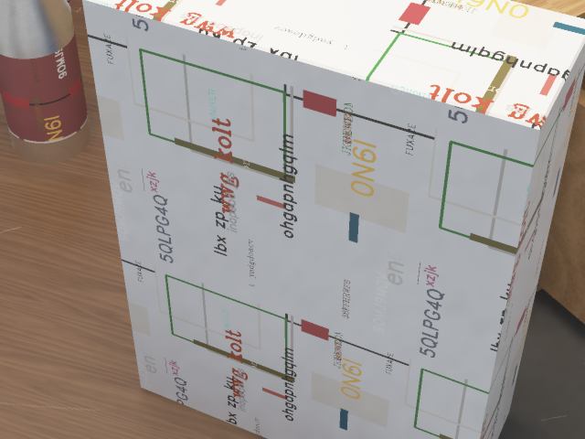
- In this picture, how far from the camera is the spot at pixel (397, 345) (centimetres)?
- Looks like 41.9 centimetres.
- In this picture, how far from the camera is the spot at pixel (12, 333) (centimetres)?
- Looks like 54.6 centimetres.
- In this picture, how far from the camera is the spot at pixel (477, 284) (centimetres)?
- Looks like 37.9 centimetres.
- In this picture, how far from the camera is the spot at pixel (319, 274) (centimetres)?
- Looks like 41.3 centimetres.
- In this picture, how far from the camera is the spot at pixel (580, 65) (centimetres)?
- Looks like 36.6 centimetres.
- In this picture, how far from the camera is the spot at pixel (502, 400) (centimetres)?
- Looks like 46.6 centimetres.
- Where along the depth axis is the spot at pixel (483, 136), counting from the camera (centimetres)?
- 33.8 centimetres, roughly.
